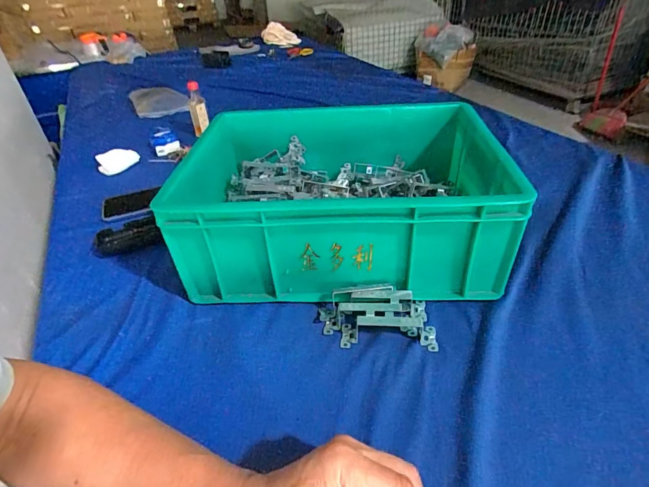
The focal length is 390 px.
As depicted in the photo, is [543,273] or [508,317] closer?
[508,317]

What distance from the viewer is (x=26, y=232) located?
1.134 meters

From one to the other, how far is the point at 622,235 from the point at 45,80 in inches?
71.60

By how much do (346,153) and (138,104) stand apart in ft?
2.303

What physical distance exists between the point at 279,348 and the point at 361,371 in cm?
9.5

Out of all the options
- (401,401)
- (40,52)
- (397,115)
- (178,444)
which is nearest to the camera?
(178,444)

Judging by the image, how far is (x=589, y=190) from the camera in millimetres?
643

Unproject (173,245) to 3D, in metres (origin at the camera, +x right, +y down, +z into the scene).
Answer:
(-0.171, 0.002, 0.446)

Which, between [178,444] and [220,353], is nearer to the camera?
[178,444]

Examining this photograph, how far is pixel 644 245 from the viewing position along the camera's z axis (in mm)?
525

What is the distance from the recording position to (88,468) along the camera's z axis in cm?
29.4

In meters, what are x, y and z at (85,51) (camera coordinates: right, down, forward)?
(-1.002, -0.802, 1.655)

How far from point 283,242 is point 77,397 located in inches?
9.12

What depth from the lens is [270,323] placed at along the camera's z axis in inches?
18.44

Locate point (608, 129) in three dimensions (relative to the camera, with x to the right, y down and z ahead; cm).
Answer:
(169.3, -67.8, 231.5)

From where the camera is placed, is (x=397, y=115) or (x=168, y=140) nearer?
(x=397, y=115)

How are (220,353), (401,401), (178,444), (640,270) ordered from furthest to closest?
1. (640,270)
2. (220,353)
3. (401,401)
4. (178,444)

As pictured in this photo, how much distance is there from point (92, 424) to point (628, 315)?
1.793 ft

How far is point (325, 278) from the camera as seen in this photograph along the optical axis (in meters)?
0.470

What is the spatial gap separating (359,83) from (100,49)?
3.610 feet

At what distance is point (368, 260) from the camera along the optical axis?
0.454 metres

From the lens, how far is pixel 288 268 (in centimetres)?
46.3

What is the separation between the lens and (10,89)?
1.331 m
